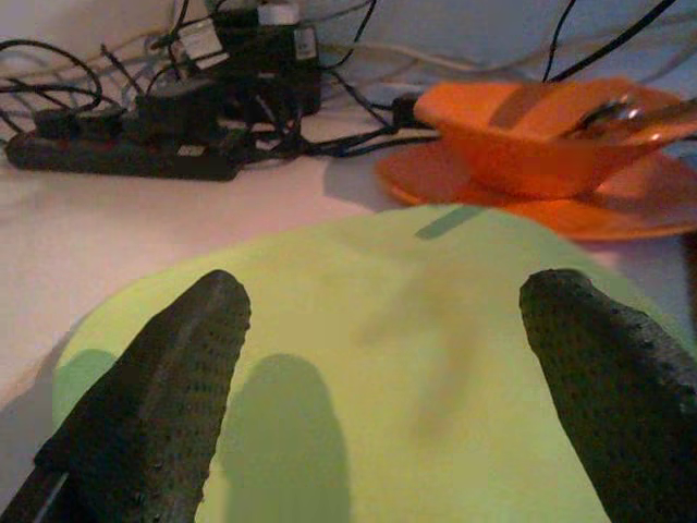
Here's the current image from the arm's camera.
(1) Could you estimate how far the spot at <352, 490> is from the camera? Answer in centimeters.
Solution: 12.8 centimetres
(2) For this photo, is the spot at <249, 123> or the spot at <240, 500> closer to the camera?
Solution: the spot at <240, 500>
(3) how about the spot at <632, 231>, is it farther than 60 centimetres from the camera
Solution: no
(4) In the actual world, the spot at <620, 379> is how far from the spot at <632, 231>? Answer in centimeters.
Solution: 22.0 centimetres
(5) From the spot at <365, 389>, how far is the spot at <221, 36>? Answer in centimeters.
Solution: 49.9 centimetres
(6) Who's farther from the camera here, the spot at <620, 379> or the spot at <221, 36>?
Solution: the spot at <221, 36>
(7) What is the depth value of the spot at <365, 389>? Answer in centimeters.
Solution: 15.9 centimetres
